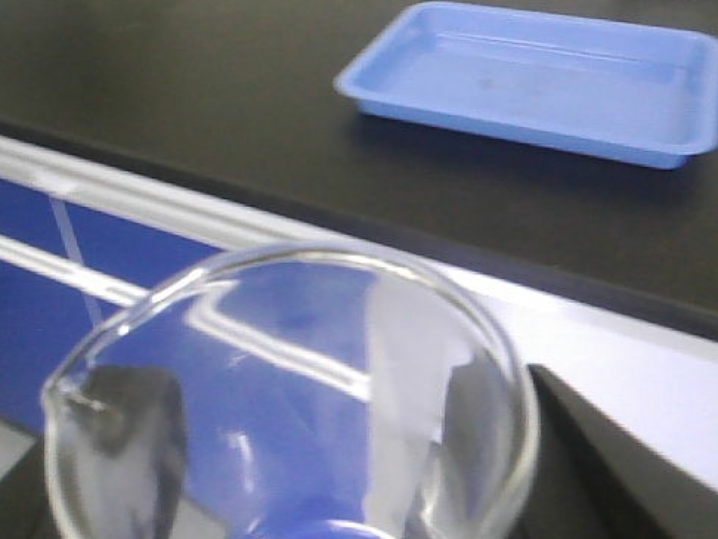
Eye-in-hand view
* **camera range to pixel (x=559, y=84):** 74.1 cm
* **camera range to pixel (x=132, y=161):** 65.1 cm
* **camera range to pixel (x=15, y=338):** 105.4 cm
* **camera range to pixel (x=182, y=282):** 11.6 cm
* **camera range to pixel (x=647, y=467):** 9.1 cm
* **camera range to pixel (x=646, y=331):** 51.6 cm
